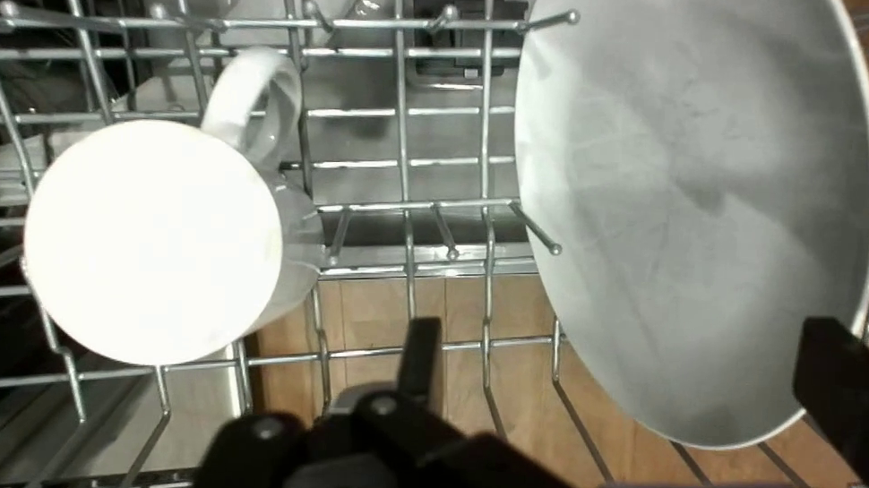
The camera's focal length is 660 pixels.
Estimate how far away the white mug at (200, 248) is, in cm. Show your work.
Actual span ≈ 7.9 cm
Endpoints: (132, 121), (246, 333)
Span in the image = √((246 - 132)² + (333 - 121)²) = 241 px
Distance = focal length · actual span / span in the image = 660 · 7.9 / 241 = 21.6 cm
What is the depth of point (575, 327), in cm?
32.3
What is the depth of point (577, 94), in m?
0.278
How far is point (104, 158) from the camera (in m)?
0.216
